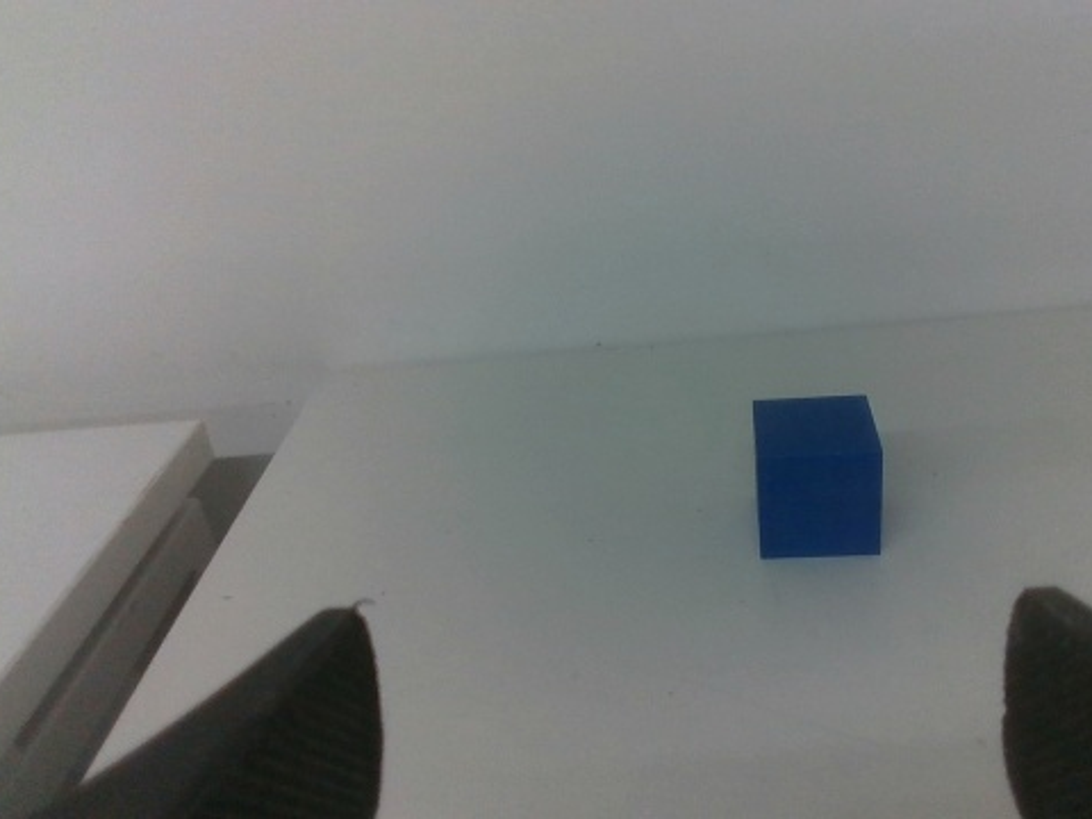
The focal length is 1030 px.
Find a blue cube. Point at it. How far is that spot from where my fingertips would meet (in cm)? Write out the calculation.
Where the fingertips would meet: pixel (700, 662), depth: about 11.9 cm
Blue cube: pixel (817, 440), depth: about 41.1 cm
Ahead = object depth - fingertip depth = 41.1 - 11.9 = 29.2 cm
Right of the fingertips: about 5.6 cm
Down from the fingertips: about -1.9 cm
Straight-line distance = sqrt(ahead^2 + right^2 + down^2) = sqrt(29.2^2 + 5.6^2 + (-1.9)^2) = 29.8 cm
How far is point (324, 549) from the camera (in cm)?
47.1
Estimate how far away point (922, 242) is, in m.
0.614
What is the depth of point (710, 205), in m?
0.601
